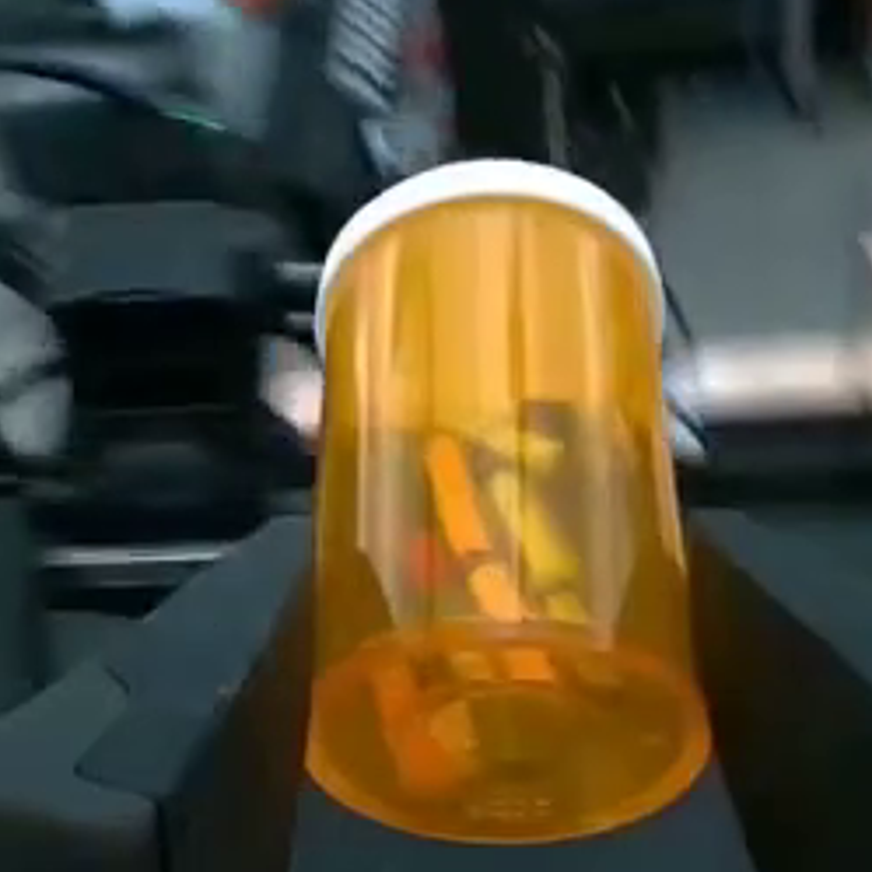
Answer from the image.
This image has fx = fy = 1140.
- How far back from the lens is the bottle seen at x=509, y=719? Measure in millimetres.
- 97 millimetres
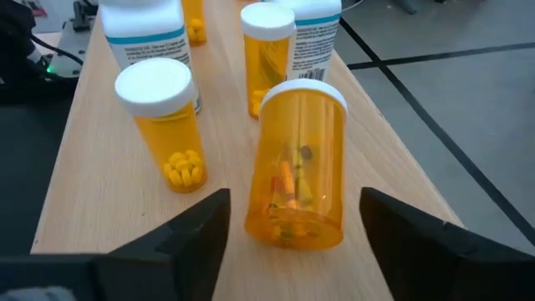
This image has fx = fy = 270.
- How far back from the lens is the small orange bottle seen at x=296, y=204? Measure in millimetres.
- 88 millimetres
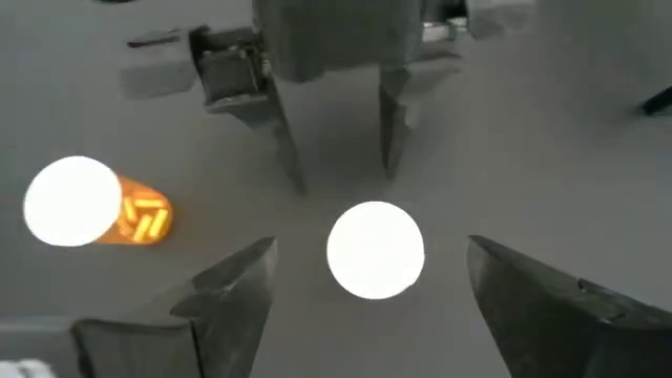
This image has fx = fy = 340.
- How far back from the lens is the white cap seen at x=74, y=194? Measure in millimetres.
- 174 millimetres
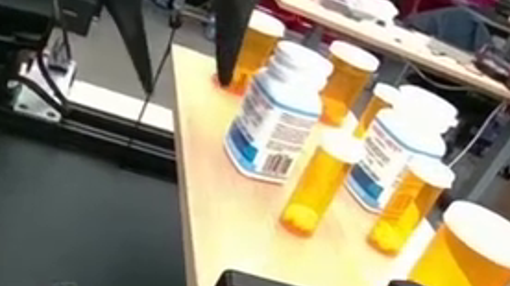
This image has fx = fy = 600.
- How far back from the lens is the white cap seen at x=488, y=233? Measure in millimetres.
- 292 millimetres
